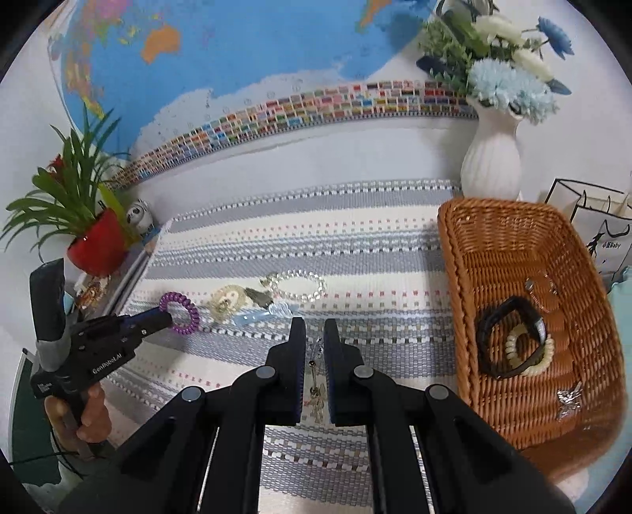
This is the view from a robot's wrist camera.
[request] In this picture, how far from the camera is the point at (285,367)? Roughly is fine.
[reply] Close to 3 in.
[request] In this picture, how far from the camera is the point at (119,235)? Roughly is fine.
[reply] Close to 16 in.
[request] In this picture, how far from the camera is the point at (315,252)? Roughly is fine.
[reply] Close to 13 in.
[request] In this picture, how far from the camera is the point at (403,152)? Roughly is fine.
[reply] Close to 14 in.
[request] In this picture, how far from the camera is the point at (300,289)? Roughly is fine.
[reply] Close to 12 in.
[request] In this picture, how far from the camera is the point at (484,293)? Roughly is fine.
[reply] Close to 8 in.
